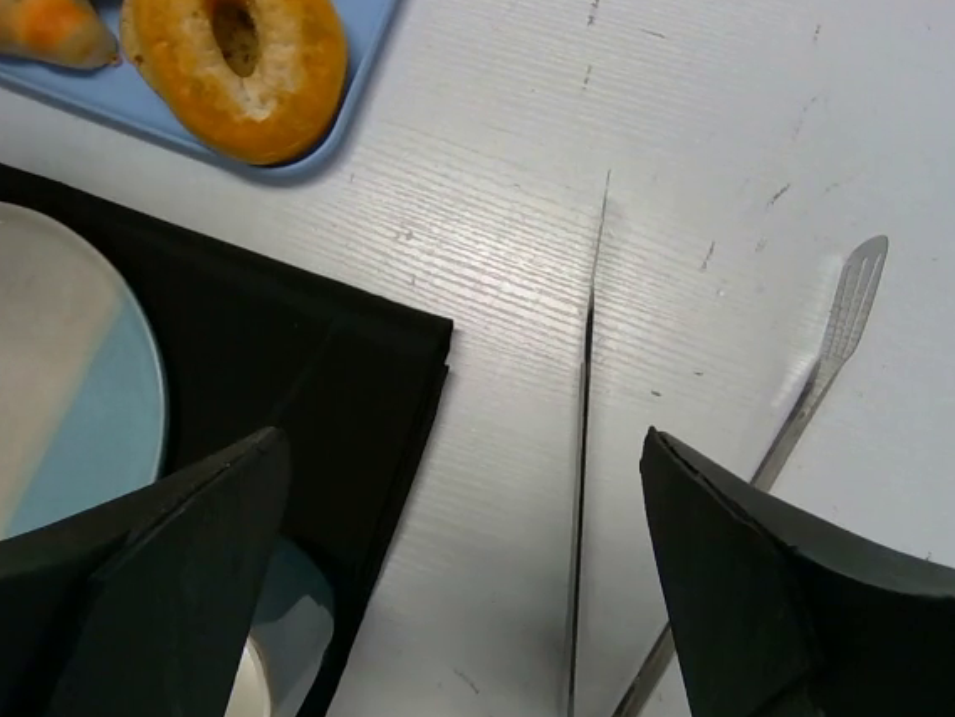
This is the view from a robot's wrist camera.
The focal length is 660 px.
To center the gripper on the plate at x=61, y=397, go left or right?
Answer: Left
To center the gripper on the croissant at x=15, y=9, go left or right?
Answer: Left
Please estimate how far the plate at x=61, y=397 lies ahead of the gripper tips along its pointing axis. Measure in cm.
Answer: Approximately 10.7 cm
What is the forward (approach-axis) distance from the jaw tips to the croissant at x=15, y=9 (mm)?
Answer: Approximately 243 mm
